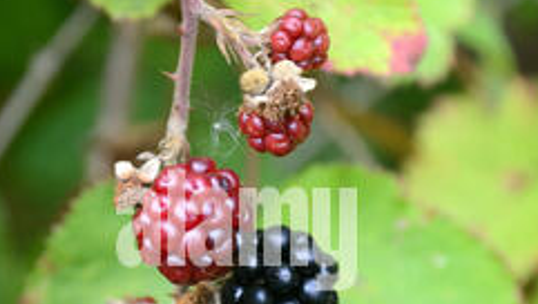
**Question:** How far does the camera sit from the unripe red blackberry at (190, 222) (meters)? Digits only.
**Answer:** 0.19

**Question:** Report the depth value at the spot at pixel (63, 276). Answer in meters. Digits only.
**Answer:** 0.27

**Question:** Determine whether the spot at pixel (224, 126) or the spot at pixel (360, 264) is closer to the camera.
**Answer:** spot at pixel (224, 126)

**Question:** Along the viewing direction, how far away is the spot at pixel (54, 302) (meters)? Digits only.
**Answer:** 0.27

